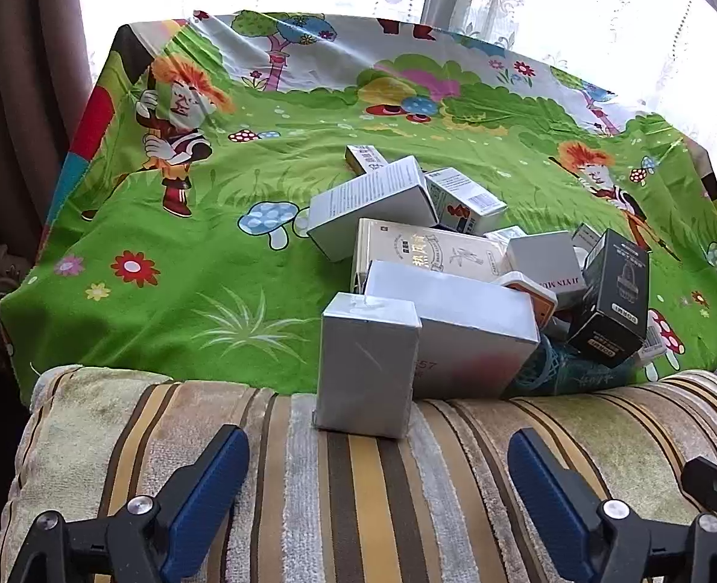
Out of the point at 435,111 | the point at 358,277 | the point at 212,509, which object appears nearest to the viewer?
the point at 212,509

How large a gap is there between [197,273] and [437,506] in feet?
0.672

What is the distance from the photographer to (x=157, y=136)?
325 mm

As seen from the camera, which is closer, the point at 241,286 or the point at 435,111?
the point at 241,286

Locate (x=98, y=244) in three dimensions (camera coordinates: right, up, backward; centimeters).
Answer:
(-18.3, 3.7, -21.5)

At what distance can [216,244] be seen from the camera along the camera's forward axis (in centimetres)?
26.0

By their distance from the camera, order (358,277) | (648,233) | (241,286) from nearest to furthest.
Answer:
(358,277) → (241,286) → (648,233)

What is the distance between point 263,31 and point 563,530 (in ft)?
2.186

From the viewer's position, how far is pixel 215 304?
0.223 m

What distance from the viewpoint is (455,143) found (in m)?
0.462

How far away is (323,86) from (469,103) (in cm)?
23.1

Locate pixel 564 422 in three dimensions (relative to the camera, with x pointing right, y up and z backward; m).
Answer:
(0.093, -0.058, -0.143)

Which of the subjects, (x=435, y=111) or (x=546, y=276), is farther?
(x=435, y=111)

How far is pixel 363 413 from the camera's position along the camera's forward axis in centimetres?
12.6

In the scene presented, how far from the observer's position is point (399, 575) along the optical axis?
7.9cm

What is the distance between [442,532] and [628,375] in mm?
195

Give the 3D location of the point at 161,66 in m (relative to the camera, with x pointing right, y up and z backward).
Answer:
(-0.216, 0.251, -0.312)

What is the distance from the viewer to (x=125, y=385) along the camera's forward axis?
0.137 meters

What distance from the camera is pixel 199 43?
39.7 centimetres

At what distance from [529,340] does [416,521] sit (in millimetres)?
102

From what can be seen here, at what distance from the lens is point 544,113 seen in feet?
1.771

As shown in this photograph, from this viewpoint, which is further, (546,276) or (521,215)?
(521,215)
